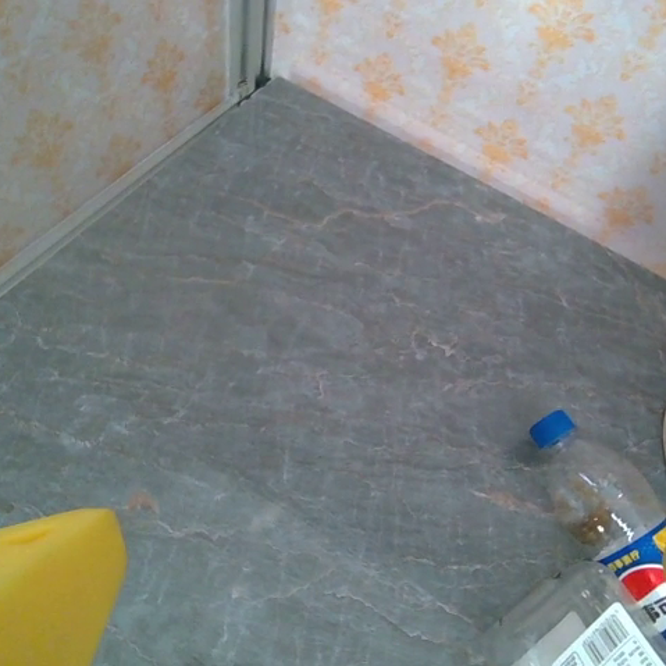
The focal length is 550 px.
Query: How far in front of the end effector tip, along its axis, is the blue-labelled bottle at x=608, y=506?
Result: Approx. 206 millimetres.
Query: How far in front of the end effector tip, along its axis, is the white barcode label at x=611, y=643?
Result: Approx. 130 millimetres.
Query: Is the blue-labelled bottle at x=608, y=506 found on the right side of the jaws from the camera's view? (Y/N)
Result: Y
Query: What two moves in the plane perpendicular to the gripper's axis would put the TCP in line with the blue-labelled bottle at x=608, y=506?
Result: It's 142 millimetres to the right and 186 millimetres down.
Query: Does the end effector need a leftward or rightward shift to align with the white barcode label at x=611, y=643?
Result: From what I can see, right.
